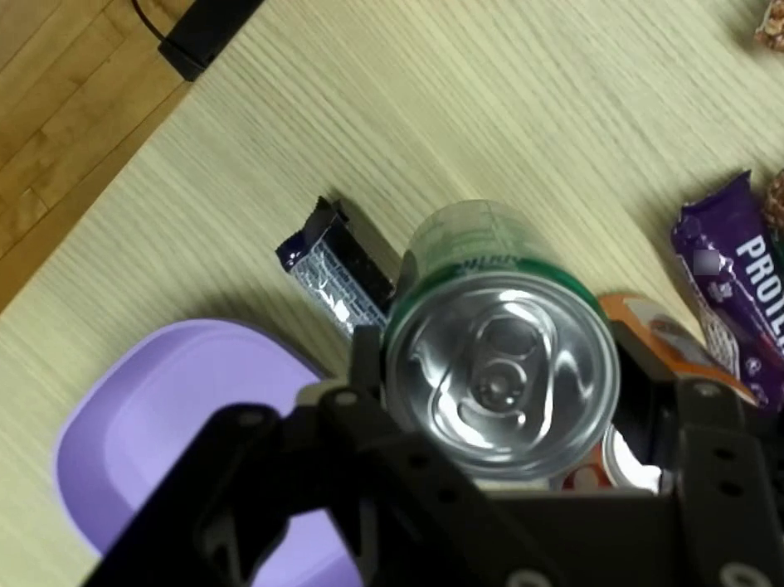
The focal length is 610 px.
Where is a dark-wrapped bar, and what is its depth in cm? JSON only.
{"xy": [340, 283], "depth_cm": 29.9}
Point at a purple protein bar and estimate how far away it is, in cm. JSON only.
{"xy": [742, 290], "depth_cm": 26.0}
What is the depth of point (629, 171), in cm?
28.2
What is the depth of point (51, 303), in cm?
35.2
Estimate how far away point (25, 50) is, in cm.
108.2
